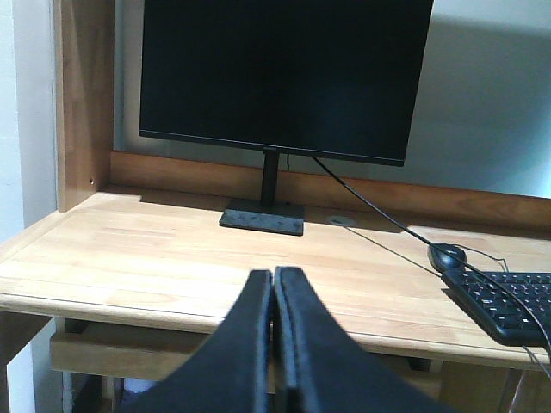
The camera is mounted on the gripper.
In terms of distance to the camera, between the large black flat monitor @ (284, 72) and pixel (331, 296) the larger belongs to the large black flat monitor @ (284, 72).
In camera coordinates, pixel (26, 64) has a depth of 30.4 in.
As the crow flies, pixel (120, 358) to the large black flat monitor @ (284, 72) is 23.2 in.
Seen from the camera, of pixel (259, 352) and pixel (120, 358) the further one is pixel (120, 358).
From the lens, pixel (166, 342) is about 23.1 in away.
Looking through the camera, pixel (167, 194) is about 40.1 in away.
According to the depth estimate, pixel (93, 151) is 36.7 in from the camera.
